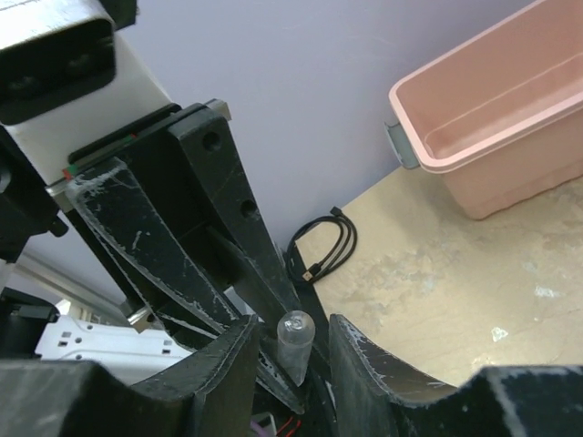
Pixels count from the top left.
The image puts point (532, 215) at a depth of 501 mm.
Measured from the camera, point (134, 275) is 157 mm away.
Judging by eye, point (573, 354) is 388 mm from the camera.
